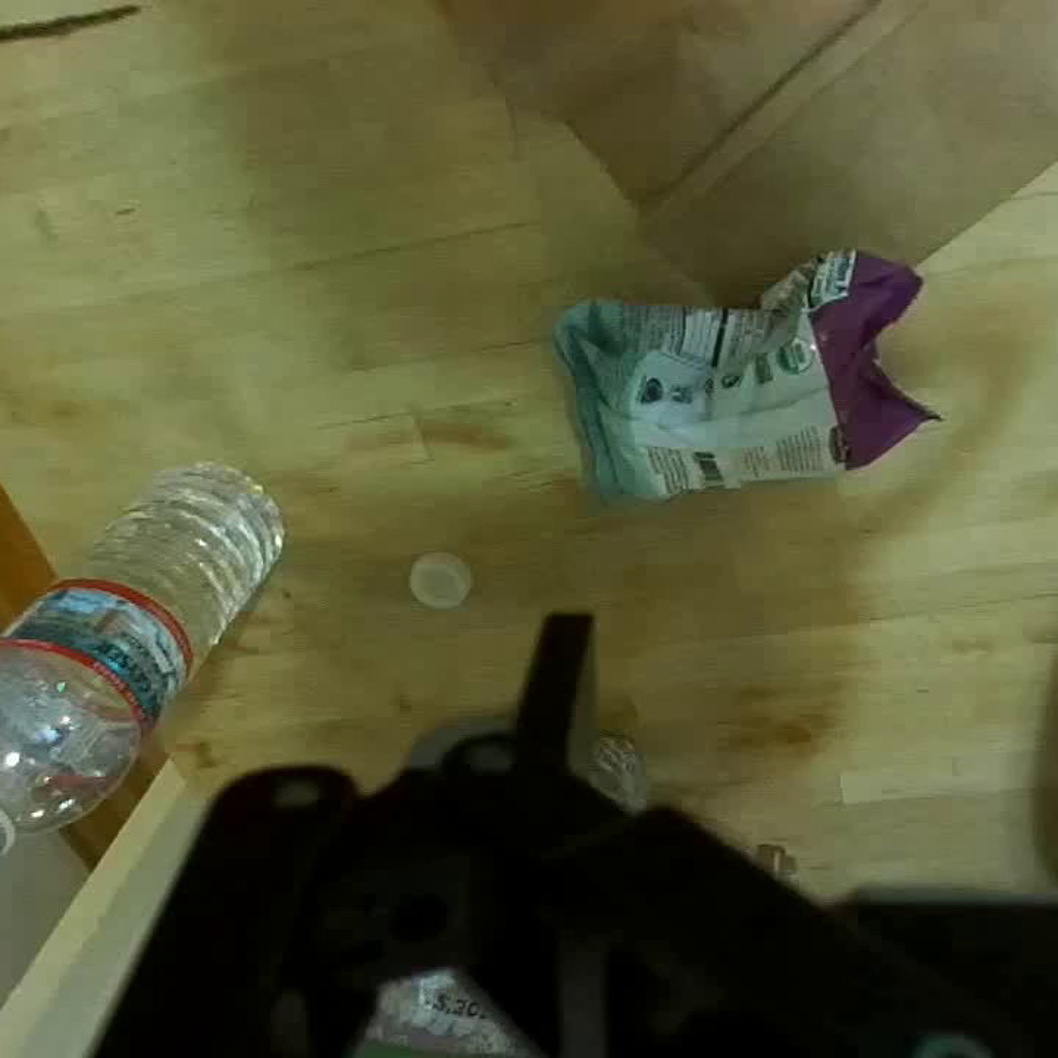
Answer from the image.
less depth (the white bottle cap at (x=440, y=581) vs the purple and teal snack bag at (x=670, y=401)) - The purple and teal snack bag
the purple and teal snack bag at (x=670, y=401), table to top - 6 cm
